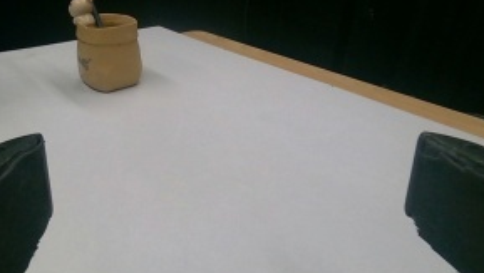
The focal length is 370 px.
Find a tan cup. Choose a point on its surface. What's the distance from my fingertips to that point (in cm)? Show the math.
Where the fingertips would meet: pixel (222, 141), depth ≈ 11.2 cm
Tan cup: pixel (106, 44), depth ≈ 40.9 cm
Ahead = object depth - fingertip depth = 40.9 - 11.2 = 29.7 cm
Right of the fingertips ≈ -10.7 cm
Down from the fingertips ≈ -9.2 cm
Total distance = √(ahead² + right² + down²) = √(29.7² + (-10.7)² + (-9.2)²) = 32.9 cm
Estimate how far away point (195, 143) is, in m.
0.34
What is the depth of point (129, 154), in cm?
31.6
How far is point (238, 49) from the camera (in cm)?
67.2
